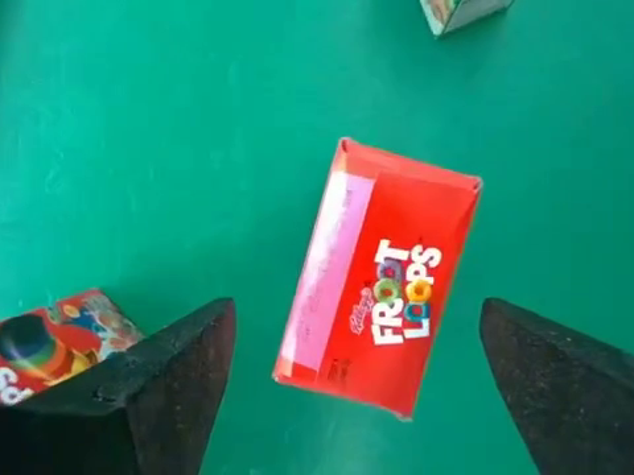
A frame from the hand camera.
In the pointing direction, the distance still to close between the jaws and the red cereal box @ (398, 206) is 1.9cm.
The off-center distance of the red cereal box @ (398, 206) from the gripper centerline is 1.1cm to the right.
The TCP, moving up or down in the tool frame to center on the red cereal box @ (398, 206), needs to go 2.4cm up.
